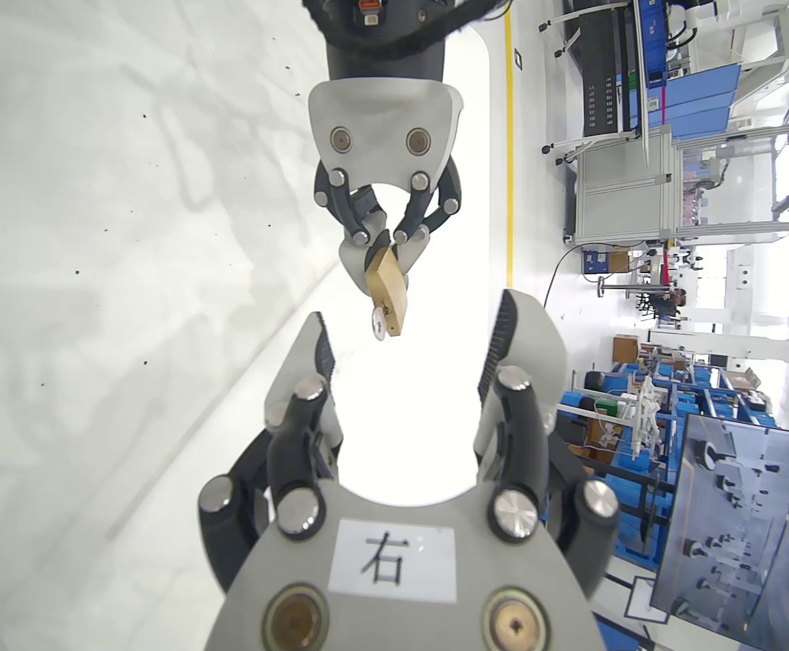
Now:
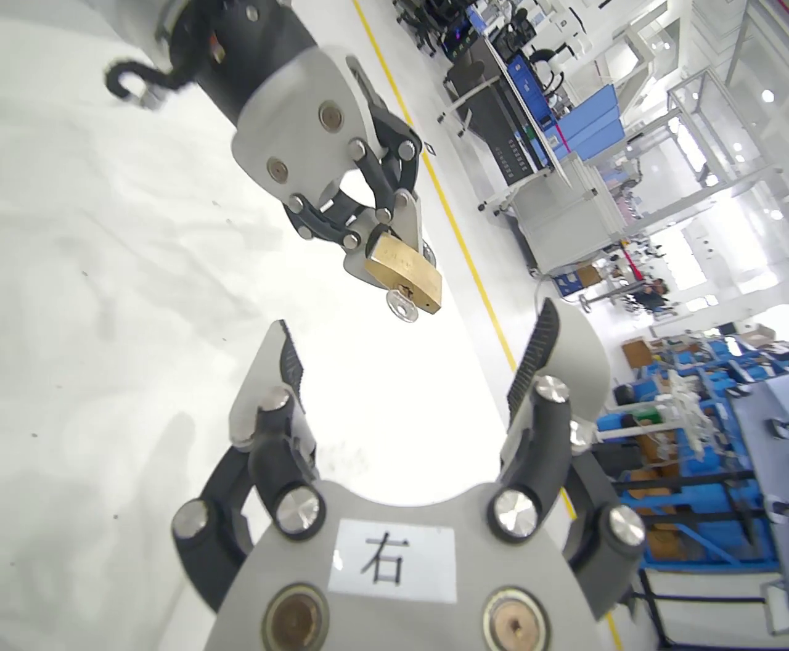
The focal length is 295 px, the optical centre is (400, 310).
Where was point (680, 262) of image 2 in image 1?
[710, 282]
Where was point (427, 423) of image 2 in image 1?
[423, 356]
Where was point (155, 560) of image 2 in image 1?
[167, 405]
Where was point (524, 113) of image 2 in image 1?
[637, 57]
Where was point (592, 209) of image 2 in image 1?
[657, 196]
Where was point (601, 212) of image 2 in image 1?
[664, 202]
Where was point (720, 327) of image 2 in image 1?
[713, 356]
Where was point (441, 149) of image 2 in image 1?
[530, 64]
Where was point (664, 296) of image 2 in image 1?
[678, 307]
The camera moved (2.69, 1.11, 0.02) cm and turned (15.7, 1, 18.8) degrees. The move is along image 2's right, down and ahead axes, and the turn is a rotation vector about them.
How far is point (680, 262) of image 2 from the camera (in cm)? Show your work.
In image 1: (710, 282)
Lens distortion: too large to triangulate
Estimated depth ≈ 569.3 cm
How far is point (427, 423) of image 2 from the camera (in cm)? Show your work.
In image 1: (423, 356)
Lens distortion: small
Without the rotation = (423, 356) rotated by (-15.7, -1, -18.8) degrees = (448, 433)
Shift in x = 448 − 427 = 21 px
Pixels from centre = 448 − 400 = 48 px
Depth = (focal length × move right − pixels from centre × move ahead) ÷ shift = (295 × 2.69 − 48 × 0.02) ÷ 21 = (793.55 − 0.96) ÷ 21 = 792.59 ÷ 21 = 37.7 cm
